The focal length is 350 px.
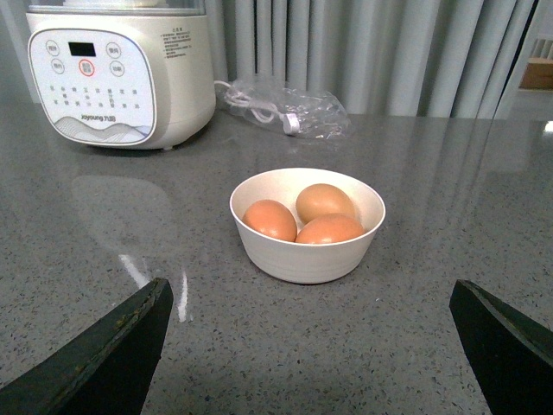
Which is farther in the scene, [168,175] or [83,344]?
[168,175]

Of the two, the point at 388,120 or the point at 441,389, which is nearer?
the point at 441,389

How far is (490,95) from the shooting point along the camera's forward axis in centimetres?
63.2

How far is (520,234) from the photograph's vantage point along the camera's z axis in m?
0.314

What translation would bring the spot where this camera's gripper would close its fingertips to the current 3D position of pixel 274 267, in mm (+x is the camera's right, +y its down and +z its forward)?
(-10, 17, 142)

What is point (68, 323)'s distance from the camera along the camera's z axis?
21.7 cm

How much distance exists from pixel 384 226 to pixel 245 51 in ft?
1.476

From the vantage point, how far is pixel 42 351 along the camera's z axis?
0.200m

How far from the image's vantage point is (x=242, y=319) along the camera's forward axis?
22.4cm

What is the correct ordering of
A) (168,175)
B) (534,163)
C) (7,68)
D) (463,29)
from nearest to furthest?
1. (168,175)
2. (534,163)
3. (463,29)
4. (7,68)

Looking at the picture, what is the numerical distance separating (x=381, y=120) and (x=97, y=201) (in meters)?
0.491

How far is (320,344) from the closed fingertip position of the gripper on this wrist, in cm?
12.3

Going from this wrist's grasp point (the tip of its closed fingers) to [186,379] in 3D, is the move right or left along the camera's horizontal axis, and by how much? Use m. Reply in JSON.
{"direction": "left", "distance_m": 0.058}

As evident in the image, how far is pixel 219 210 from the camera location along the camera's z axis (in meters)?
0.341

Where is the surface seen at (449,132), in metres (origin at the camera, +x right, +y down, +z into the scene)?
(0.288, -0.132, 0.571)

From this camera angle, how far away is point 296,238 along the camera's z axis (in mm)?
250

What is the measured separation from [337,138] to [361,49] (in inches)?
7.93

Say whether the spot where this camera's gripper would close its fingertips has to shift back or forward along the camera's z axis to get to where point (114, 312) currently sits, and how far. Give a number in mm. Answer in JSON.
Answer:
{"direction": "back", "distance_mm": 19}

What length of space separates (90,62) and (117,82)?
0.111 feet

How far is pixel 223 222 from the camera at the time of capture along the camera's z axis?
322mm

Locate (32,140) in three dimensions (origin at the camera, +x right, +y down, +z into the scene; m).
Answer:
(-0.363, -0.106, 0.504)

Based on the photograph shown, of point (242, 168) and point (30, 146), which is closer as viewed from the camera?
point (242, 168)

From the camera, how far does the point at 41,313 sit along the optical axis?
8.84 inches

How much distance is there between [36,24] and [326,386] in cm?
46.4

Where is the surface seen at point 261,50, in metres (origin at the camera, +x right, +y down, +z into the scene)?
(-0.029, -0.288, 0.612)

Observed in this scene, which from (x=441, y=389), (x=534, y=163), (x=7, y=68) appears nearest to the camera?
(x=441, y=389)

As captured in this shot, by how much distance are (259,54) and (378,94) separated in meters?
0.240
